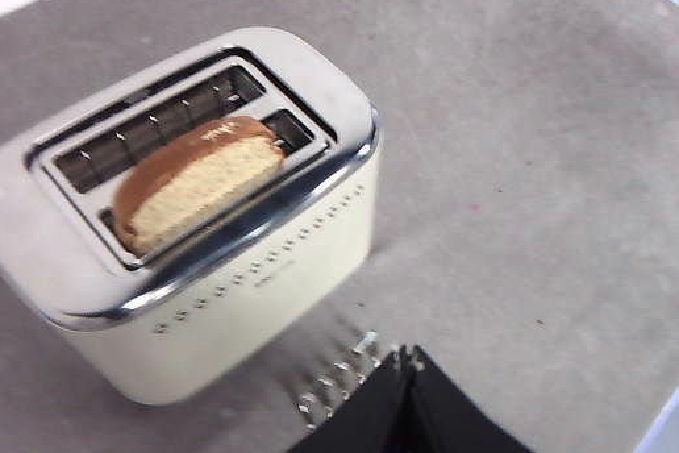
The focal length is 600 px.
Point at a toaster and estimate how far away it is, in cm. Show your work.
Location: (165, 318)
Endpoints: (36, 312), (358, 88)
Apparent size = √((358 − 36)² + (312 − 88)²) = 392 px
Actual size ≈ 24.9 cm
Distance from the camera = focal length × actual size ÷ apparent size = 600 × 24.9 ÷ 392 = 38.1 cm
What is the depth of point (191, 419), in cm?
48.3
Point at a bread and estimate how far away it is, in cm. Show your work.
Location: (194, 175)
Endpoints: (114, 223), (270, 130)
Apparent size = √((270 − 114)² + (223 − 130)²) = 182 px
Actual size ≈ 10.6 cm
Distance from the camera = focal length × actual size ÷ apparent size = 600 × 10.6 ÷ 182 = 34.9 cm
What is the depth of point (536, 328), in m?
0.550
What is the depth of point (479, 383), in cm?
51.9
